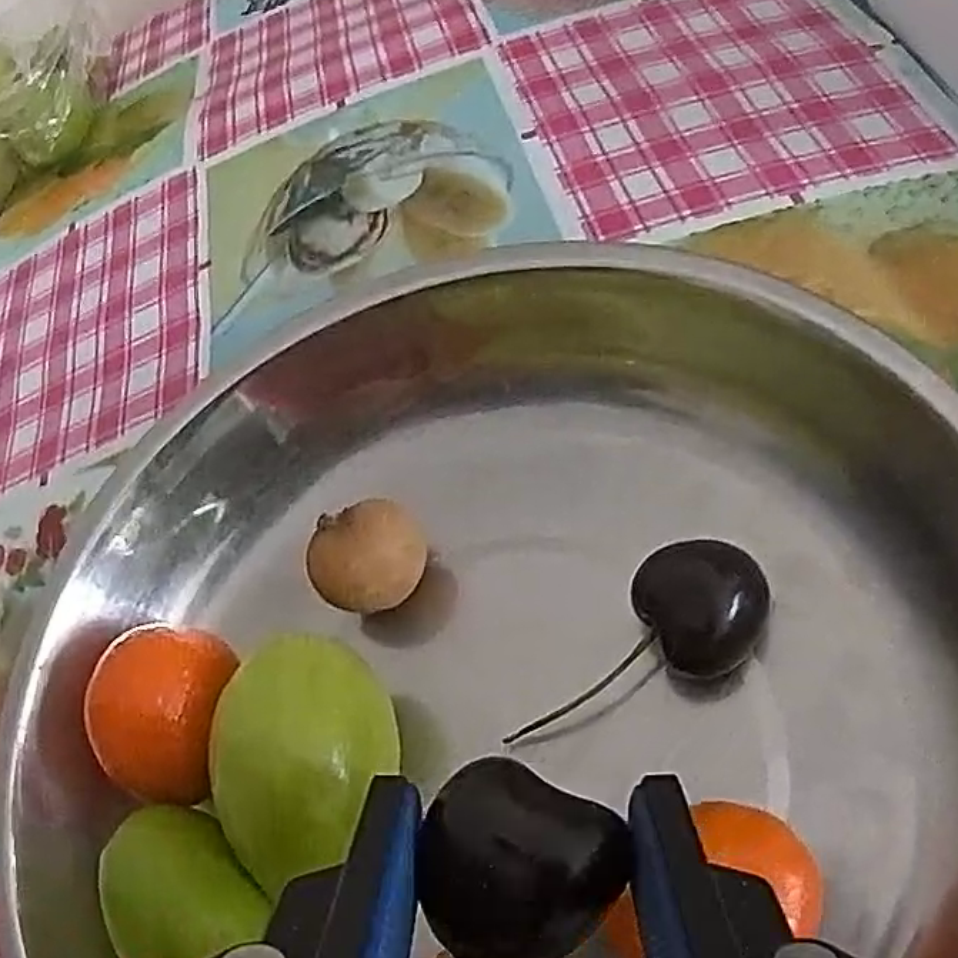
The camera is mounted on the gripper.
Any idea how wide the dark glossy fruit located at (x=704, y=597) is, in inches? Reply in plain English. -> A grasp on the dark glossy fruit located at (x=704, y=597) requires a jaw opening of about 1.0 inches.
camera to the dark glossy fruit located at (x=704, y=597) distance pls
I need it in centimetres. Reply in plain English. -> From where the picture was taken, the dark glossy fruit located at (x=704, y=597) is about 16.6 centimetres away.
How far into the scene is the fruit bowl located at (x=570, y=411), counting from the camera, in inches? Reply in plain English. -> From where the picture was taken, the fruit bowl located at (x=570, y=411) is about 8.2 inches away.
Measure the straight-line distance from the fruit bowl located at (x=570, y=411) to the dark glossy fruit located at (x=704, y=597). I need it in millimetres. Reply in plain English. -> The 3D distance between the fruit bowl located at (x=570, y=411) and the dark glossy fruit located at (x=704, y=597) comes to 65 millimetres.
